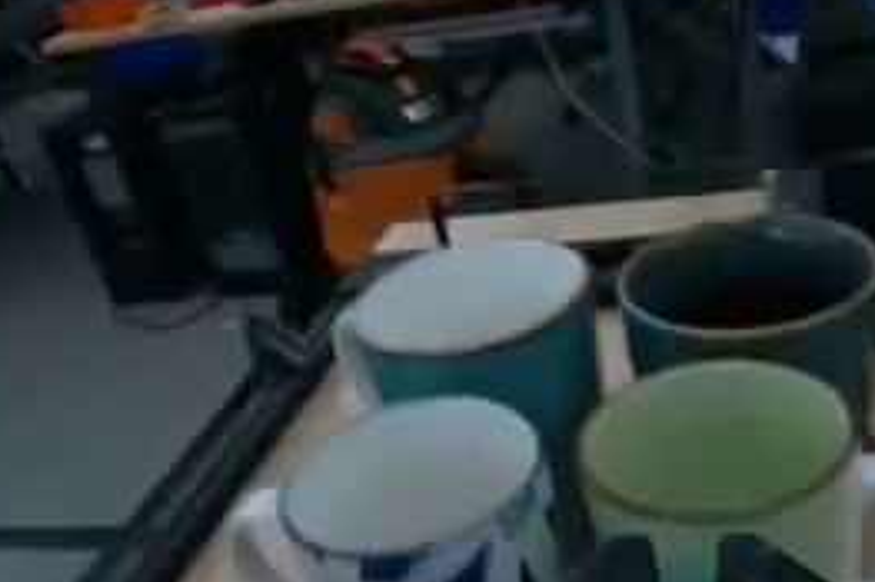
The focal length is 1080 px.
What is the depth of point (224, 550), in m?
0.58
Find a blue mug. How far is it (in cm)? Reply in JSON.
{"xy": [407, 510], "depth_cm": 32.2}
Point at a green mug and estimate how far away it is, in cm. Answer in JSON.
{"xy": [723, 457], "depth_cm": 32.2}
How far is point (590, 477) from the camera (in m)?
0.33
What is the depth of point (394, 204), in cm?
274.5
